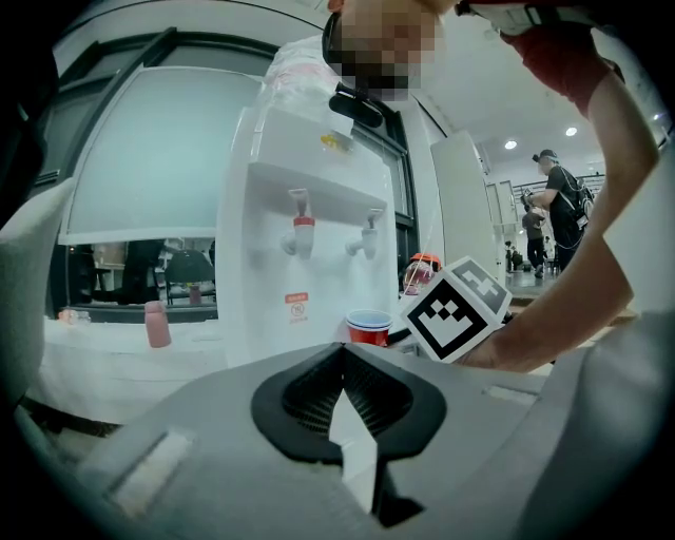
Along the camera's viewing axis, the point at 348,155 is 22.9 centimeters out.
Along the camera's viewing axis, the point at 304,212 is 16.9 centimeters out.
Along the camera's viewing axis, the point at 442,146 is 121.0 centimeters out.
